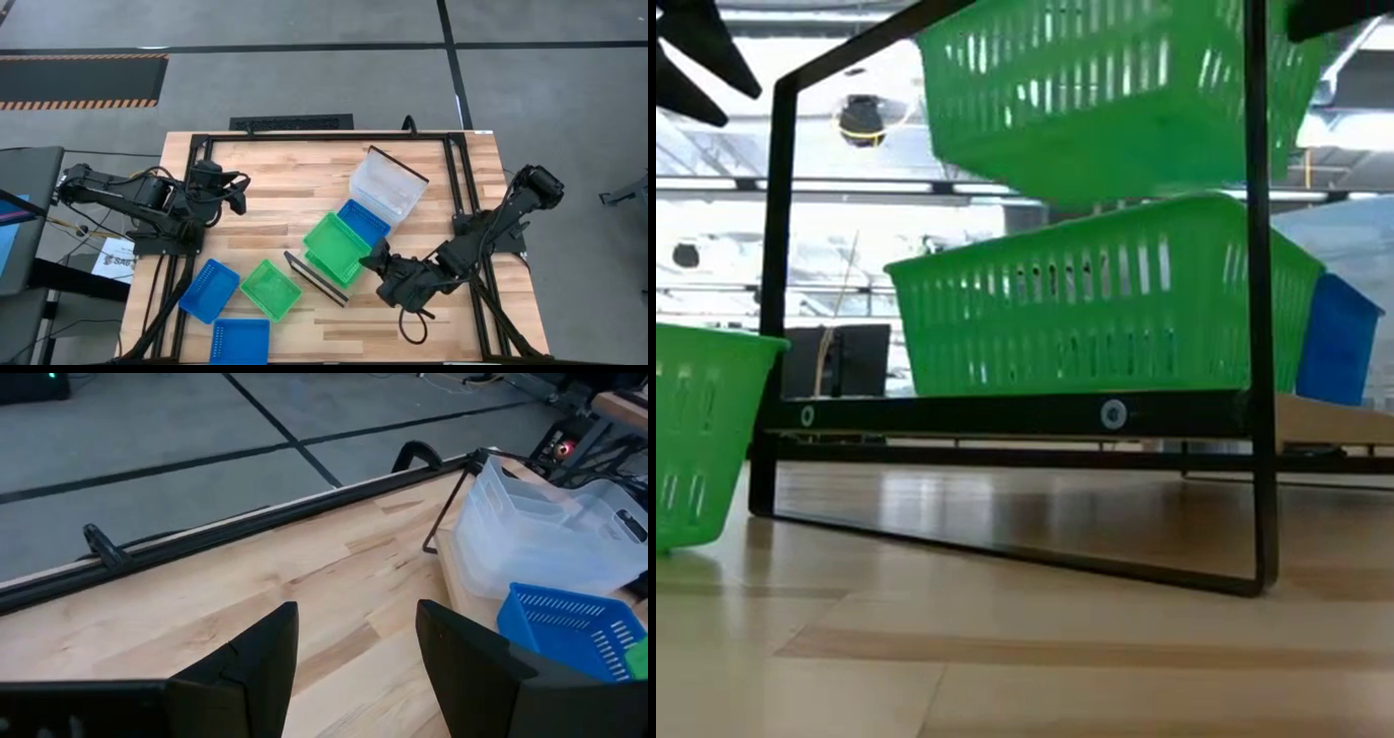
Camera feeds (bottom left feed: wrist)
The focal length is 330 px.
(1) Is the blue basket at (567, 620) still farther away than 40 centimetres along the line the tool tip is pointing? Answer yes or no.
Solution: No
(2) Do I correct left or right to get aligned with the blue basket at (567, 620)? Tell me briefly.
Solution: With the gripper as reference, the blue basket at (567, 620) sits to the right.
